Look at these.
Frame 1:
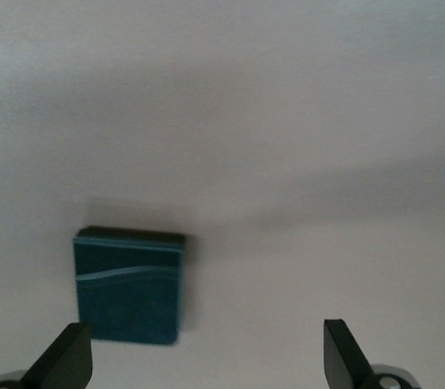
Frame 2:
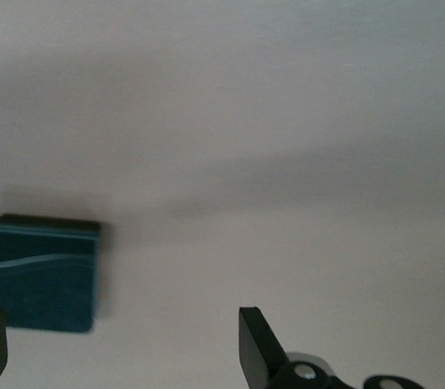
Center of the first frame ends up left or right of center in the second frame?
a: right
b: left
b
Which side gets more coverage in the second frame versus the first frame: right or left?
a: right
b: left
a
